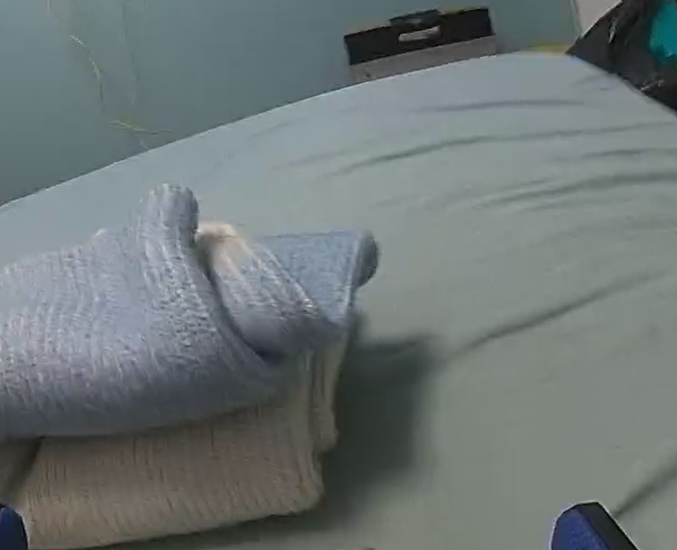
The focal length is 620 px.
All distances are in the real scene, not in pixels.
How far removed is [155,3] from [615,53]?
1178mm

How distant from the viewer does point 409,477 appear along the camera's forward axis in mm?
314

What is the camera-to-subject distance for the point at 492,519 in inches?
10.95

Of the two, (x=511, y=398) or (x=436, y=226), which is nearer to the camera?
(x=511, y=398)

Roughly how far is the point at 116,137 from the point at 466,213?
1.422 meters

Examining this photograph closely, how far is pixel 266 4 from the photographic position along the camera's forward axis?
158.4 cm

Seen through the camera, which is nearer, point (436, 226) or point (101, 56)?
point (436, 226)

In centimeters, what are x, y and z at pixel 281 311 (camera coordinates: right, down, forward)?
(-2.5, 1.6, 27.1)

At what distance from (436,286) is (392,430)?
0.142 metres

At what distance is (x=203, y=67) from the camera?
163.8 centimetres

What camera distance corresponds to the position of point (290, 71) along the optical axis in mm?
1681

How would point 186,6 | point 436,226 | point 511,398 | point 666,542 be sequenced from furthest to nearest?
1. point 186,6
2. point 436,226
3. point 511,398
4. point 666,542

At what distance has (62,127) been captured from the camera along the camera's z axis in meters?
1.641

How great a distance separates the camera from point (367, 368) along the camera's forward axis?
392 millimetres

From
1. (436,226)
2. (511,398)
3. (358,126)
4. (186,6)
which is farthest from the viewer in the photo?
(186,6)

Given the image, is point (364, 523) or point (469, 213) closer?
point (364, 523)

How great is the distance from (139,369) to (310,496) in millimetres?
110

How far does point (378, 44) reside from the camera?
5.291 feet

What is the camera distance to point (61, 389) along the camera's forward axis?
10.26 inches

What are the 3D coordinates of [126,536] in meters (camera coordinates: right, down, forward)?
(-0.115, 0.142, 0.299)

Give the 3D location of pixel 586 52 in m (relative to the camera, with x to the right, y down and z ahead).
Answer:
(0.524, -0.473, 1.162)

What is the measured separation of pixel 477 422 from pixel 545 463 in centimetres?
4.9

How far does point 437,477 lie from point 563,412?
3.19 inches
